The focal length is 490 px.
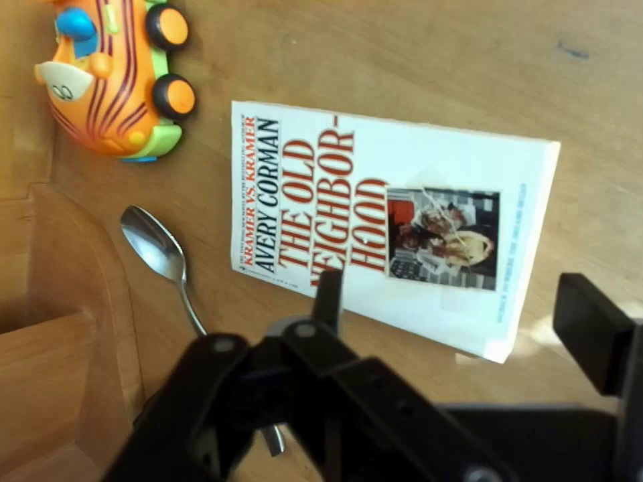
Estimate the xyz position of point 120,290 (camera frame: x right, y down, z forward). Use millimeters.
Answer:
(-165, 41, 417)

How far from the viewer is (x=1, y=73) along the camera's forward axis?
1.296 ft

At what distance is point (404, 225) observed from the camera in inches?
9.75

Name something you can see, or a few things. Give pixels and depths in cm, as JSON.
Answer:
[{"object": "orange toy car", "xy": [115, 79], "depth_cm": 31.0}, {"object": "spoon", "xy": [155, 244], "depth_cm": 36.9}, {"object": "book", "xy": [433, 161], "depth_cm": 23.2}]

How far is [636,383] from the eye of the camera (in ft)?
0.293

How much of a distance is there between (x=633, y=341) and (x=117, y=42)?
318mm

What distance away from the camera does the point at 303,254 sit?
289mm

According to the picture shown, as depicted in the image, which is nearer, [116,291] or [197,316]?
[197,316]

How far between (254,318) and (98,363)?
0.591ft

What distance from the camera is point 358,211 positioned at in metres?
0.262

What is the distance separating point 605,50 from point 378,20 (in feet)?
0.367

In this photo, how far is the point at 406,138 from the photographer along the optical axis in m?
0.238

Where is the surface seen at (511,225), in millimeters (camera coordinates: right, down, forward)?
(85, -7, 215)

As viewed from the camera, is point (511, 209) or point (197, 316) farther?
point (197, 316)

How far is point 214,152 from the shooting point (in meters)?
0.341

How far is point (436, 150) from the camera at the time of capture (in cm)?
23.1

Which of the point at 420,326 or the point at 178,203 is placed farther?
the point at 178,203

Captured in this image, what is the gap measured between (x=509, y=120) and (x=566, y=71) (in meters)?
0.031
